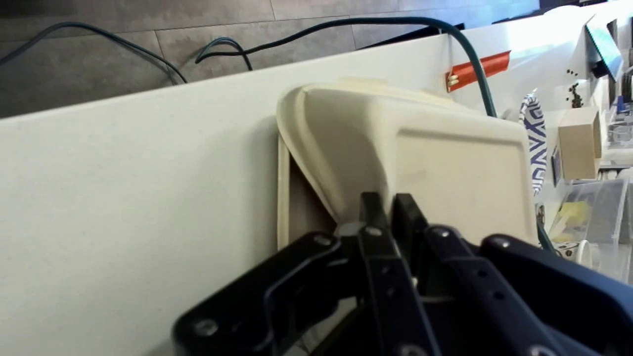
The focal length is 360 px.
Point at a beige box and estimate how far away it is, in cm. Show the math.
Position in the image: (579, 126)
Edge pixels: (578, 108), (582, 178)
Apparent span = sqrt((582 - 578)^2 + (178 - 108)^2) = 70 px
Actual span: about 16.7 cm
Depth = focal length * actual span / apparent span = 360 * 16.7 / 70 = 85.9 cm
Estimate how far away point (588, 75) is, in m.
1.118
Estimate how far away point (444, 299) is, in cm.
9.7
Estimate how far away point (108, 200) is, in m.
0.153
